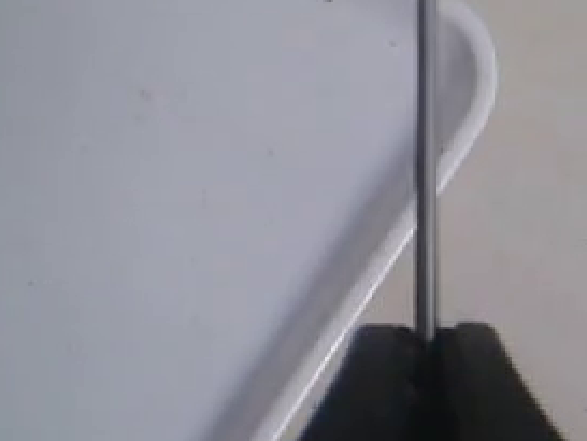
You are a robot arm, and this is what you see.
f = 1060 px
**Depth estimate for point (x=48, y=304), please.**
Approximately 34.8 cm

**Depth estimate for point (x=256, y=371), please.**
Approximately 32.7 cm

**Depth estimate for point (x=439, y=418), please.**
Approximately 10.3 cm

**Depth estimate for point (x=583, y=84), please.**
Approximately 31.6 cm

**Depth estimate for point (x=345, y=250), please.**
Approximately 32.5 cm

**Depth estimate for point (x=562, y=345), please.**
Approximately 30.5 cm

